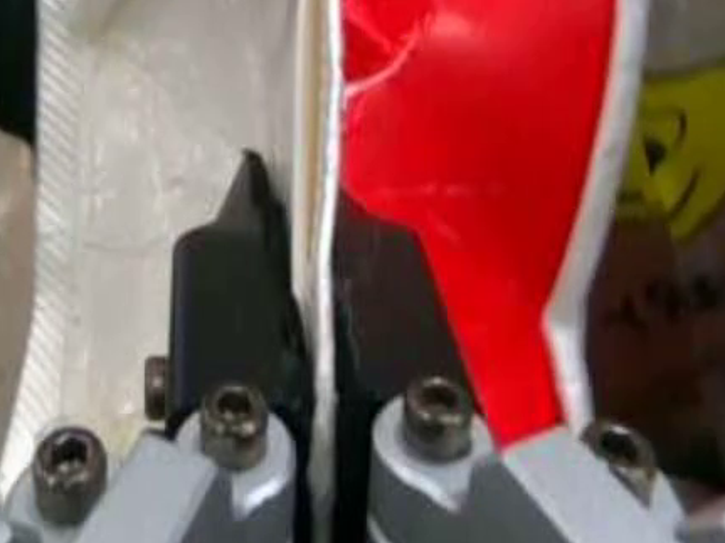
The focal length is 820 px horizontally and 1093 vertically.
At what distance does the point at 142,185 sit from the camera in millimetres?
150

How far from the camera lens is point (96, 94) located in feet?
0.493

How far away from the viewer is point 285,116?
0.410 ft

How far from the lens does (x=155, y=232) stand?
150 millimetres

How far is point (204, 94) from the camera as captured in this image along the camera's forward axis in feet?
0.475
